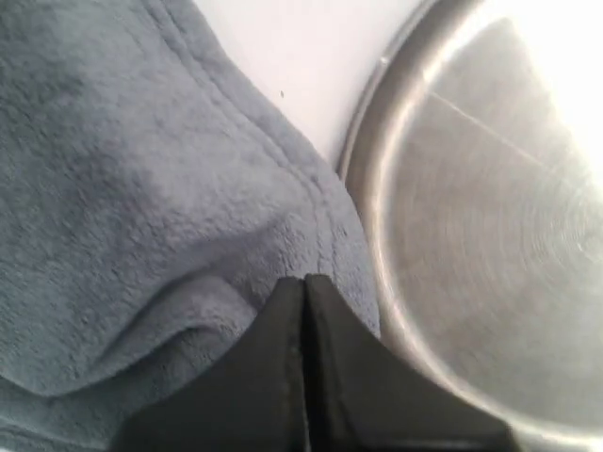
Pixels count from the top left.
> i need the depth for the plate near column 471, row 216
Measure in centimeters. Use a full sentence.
Relative to the camera, the plate near column 471, row 216 sits at a depth of 21.1 cm.
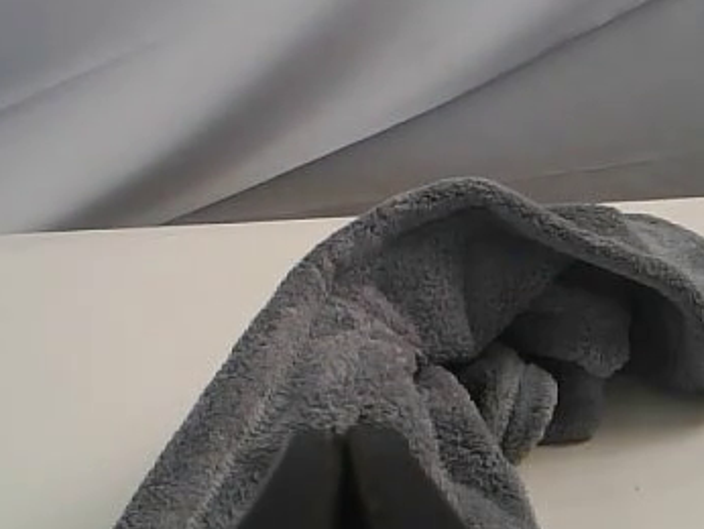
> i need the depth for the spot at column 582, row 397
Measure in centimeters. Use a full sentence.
Relative to the camera, the spot at column 582, row 397 sits at a depth of 44.8 cm.
